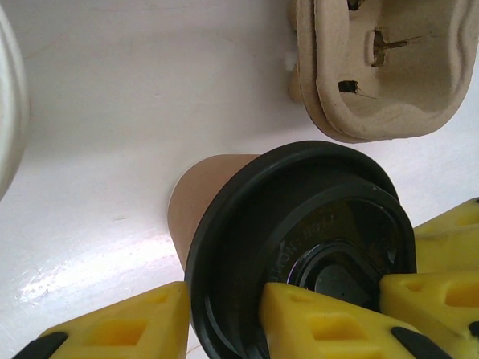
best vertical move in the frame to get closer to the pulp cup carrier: up
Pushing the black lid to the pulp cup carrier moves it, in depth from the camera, farther
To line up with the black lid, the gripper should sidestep right.
